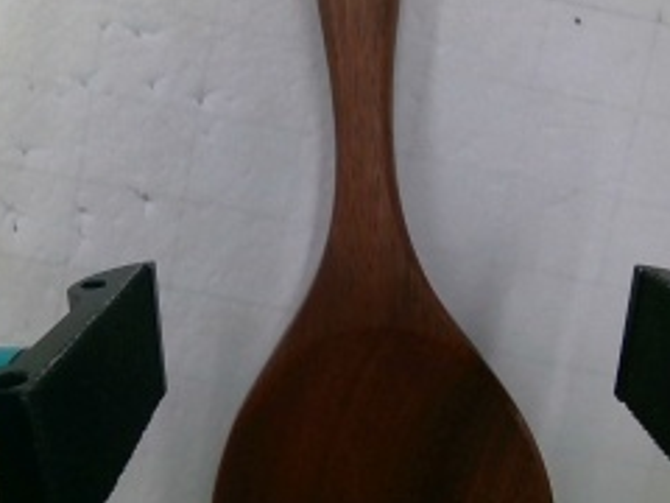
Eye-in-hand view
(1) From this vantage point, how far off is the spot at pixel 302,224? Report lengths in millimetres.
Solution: It's about 136 millimetres away.
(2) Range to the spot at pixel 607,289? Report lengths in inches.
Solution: Maybe 5.4 inches.
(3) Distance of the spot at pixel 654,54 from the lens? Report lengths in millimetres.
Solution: Looks like 134 millimetres.
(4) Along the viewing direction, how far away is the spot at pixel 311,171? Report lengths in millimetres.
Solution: It's roughly 135 millimetres from the lens.
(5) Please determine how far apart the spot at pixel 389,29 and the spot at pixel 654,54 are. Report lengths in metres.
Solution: It comes to 0.061 metres.
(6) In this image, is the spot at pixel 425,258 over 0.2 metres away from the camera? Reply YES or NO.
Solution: NO
